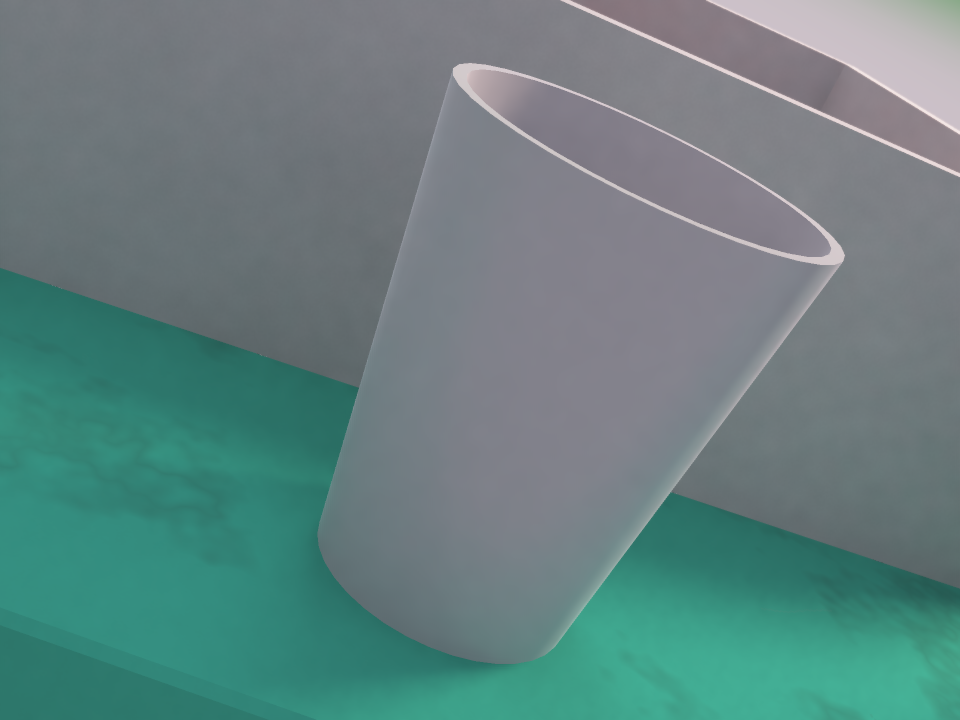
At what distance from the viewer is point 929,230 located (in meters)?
0.39

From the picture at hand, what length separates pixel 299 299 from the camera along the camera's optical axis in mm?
370

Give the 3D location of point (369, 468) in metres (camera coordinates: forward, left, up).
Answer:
(0.280, 0.023, -0.022)

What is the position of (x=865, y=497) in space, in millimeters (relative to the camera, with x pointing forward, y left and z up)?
(424, -121, -43)

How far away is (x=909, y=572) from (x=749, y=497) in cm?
6.5

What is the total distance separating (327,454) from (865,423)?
0.563 feet

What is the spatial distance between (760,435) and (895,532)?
0.203 ft

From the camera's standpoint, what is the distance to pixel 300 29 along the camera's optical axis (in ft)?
1.11

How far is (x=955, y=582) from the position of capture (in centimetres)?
44.4

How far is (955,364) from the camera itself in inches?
16.05

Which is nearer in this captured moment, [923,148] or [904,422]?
[904,422]

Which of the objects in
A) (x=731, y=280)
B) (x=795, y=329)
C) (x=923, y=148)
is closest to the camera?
(x=731, y=280)

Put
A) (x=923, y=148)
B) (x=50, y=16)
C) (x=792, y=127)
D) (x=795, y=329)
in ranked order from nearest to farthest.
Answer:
1. (x=50, y=16)
2. (x=792, y=127)
3. (x=795, y=329)
4. (x=923, y=148)

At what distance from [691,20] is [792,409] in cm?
29.9

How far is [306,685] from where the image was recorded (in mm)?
255

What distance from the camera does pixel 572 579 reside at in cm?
28.0

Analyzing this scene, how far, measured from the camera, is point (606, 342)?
24.7cm

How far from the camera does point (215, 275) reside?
36.4cm

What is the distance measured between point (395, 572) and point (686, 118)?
0.15 m

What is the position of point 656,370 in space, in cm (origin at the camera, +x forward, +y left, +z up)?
(25.1, -3.3, -0.2)

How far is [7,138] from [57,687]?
15.8cm

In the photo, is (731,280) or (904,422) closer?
(731,280)

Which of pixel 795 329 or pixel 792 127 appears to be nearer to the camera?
pixel 792 127
